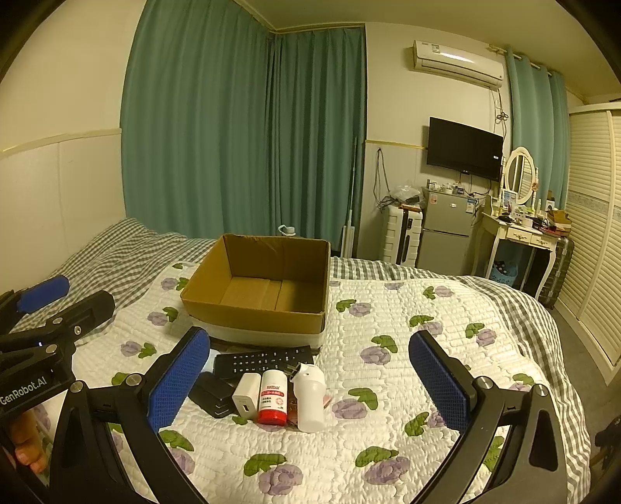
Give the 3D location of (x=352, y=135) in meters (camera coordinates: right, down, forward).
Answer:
(0.402, -1.175, 2.020)

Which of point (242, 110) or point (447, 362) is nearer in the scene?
point (447, 362)

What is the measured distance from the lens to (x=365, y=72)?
1.690 metres

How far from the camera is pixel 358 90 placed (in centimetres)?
179.6

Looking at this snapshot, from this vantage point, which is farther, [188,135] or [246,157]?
[246,157]

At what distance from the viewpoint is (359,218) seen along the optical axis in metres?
2.231

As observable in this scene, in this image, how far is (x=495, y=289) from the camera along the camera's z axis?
0.436 meters

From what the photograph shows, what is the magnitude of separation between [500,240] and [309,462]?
83.72 inches

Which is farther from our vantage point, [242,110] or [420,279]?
[242,110]

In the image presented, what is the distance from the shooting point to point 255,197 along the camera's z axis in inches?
85.08

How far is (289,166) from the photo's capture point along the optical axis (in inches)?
89.49

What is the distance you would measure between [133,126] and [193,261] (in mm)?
908

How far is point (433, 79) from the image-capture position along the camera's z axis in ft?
4.930

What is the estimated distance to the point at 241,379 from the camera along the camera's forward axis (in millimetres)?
294

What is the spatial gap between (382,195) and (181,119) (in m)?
1.752

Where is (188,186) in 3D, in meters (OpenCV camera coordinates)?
(-0.774, -0.473, 1.348)

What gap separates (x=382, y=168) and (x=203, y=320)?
2.061m

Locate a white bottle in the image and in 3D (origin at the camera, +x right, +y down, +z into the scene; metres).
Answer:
(309,399), at (0.000, 0.175, 0.265)
